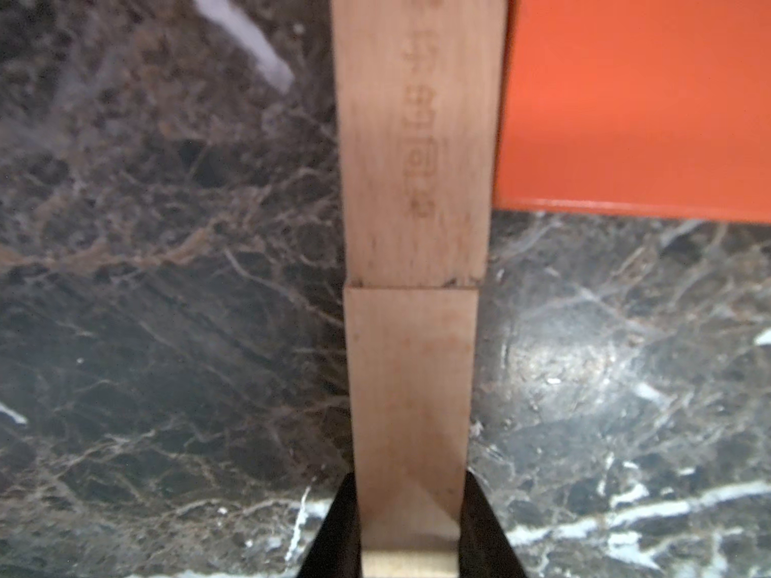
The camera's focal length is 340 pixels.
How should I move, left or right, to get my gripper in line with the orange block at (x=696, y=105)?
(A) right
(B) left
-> A
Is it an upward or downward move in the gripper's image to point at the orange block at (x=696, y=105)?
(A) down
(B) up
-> B
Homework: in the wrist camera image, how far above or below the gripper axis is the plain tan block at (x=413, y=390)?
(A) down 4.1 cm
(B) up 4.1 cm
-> B
